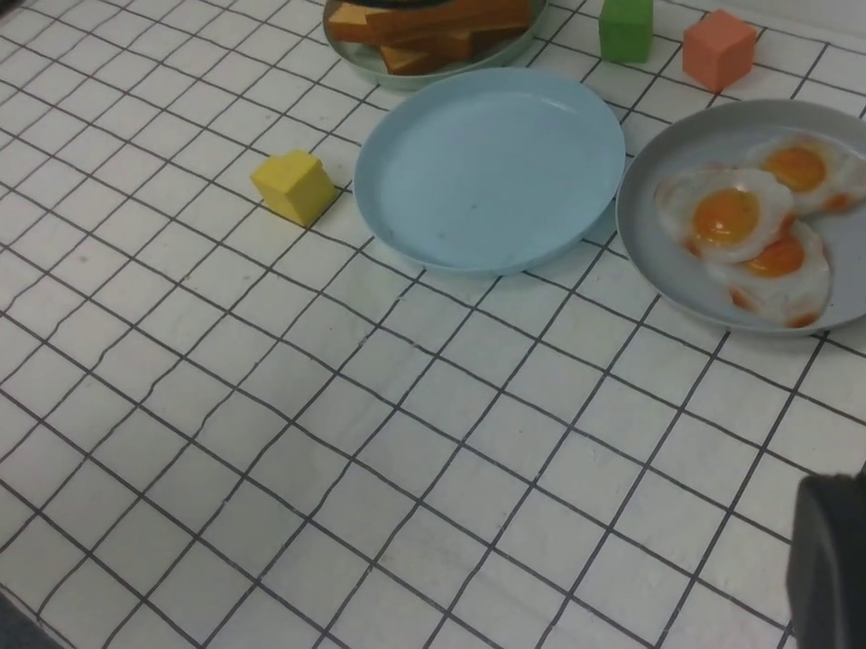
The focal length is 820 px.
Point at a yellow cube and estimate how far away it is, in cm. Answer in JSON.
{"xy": [289, 178], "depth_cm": 54.8}
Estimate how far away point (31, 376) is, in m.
0.53
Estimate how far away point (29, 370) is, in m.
0.53
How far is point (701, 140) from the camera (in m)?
0.55
